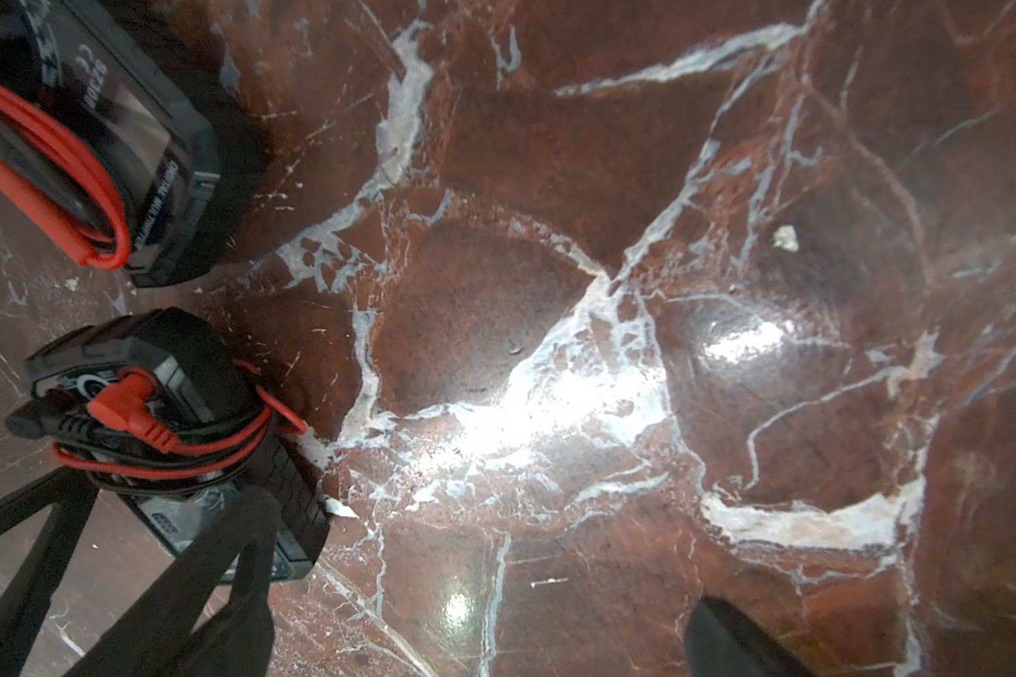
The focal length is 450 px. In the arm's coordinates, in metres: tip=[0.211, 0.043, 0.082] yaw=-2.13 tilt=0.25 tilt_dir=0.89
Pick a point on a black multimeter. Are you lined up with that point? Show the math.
Black multimeter: at (52, 27)
Going straight down, the gripper lands at: (532, 415)
Offset right in the image ≈ -0.133 m
Offset up in the image ≈ 0.111 m
Image right, in the arm's axes = (cos(yaw), sin(yaw)) = (cos(-2.13), sin(-2.13)) = (-0.531, -0.848)
Image up, in the arm's axes = (-sin(yaw), cos(yaw)) = (0.848, -0.531)
Move = offset right · image right + offset up · image up = -0.133 · (-0.531, -0.848) + 0.111 · (0.848, -0.531) = (0.165, 0.054) m
New position = tip + move = (0.211, 0.043) + (0.165, 0.054) = (0.376, 0.097) m
Length of the move = √(0.165² + 0.054²) = 0.174 m
Lined up (within 0.02 m)? 0.174 ≥ 0.02, so no
